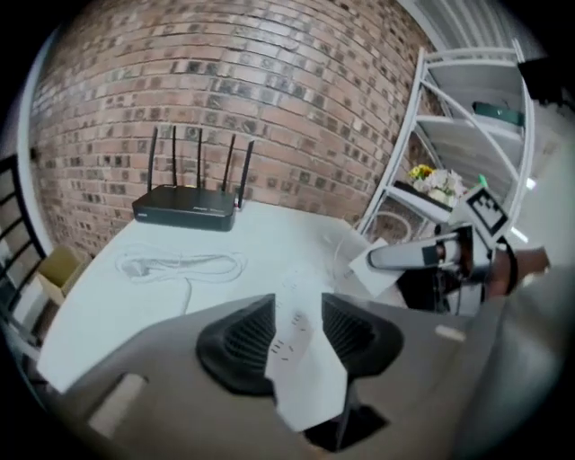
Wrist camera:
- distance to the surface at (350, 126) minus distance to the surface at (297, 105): 0.08 m
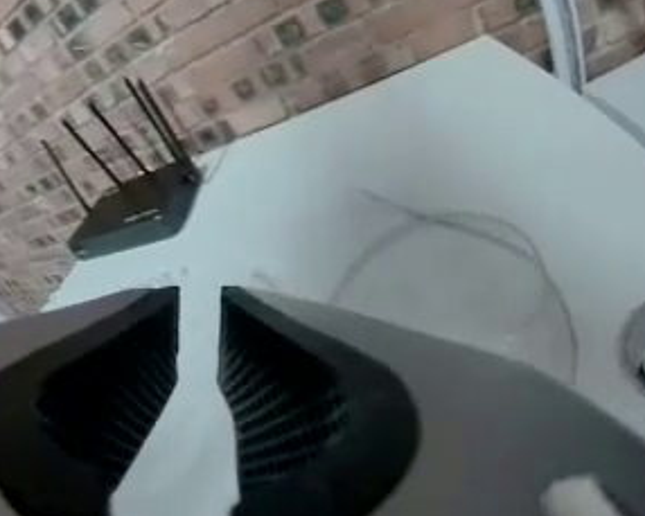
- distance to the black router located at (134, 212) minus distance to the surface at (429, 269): 0.19 m
